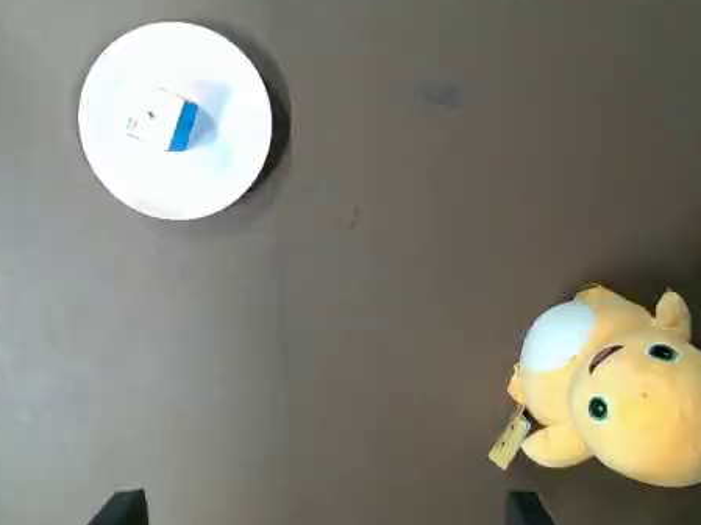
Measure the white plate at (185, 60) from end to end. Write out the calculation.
True span ~ 18.5 cm
Edges: (174, 22), (174, 219)
Span in the image = 219 - 22 = 197 px
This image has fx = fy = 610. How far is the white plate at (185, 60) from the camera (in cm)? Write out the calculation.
Depth = focal length * true span / span in the image = 610 * 18.5 / 197 = 57.3 cm
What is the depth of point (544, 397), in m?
0.538
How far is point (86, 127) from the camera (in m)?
0.573
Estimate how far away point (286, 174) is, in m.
0.601
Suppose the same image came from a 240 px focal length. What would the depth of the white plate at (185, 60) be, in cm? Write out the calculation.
Depth = focal length * true span / span in the image = 240 * 18.5 / 197 = 22.5 cm
